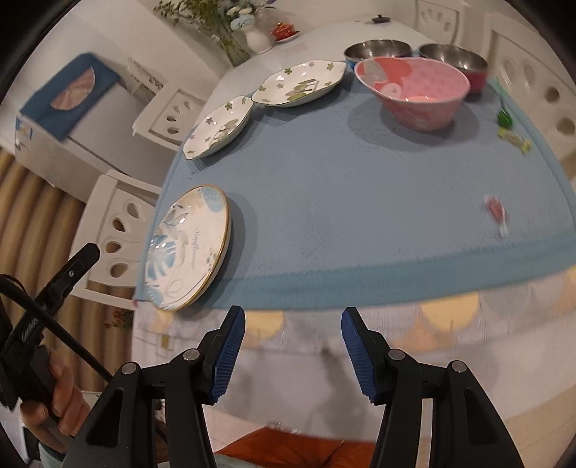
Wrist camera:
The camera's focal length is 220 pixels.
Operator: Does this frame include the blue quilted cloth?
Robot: Yes
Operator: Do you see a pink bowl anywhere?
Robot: Yes
